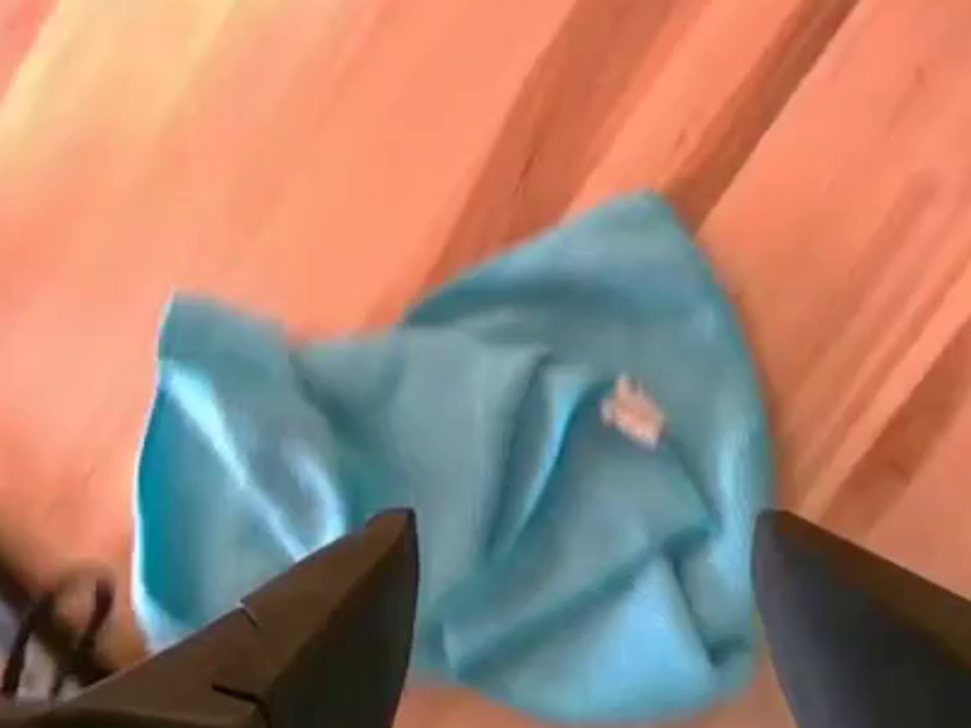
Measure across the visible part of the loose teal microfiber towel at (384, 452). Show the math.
Physical span ~ 23.5 cm
Edges: (143, 446), (770, 462)
Span in pixels = sqrt((770 - 143)**2 + (462 - 446)**2) = 627 px
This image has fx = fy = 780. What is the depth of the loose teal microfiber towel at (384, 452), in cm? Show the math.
Distance from the camera = focal length * physical span / span in pixels = 780 * 23.5 / 627 = 29.2 cm
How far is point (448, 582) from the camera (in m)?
0.27
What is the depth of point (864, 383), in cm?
25.5
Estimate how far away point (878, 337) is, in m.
0.25
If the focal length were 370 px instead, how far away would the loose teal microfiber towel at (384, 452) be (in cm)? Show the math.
Distance from the camera = focal length * physical span / span in pixels = 370 * 23.5 / 627 = 13.9 cm
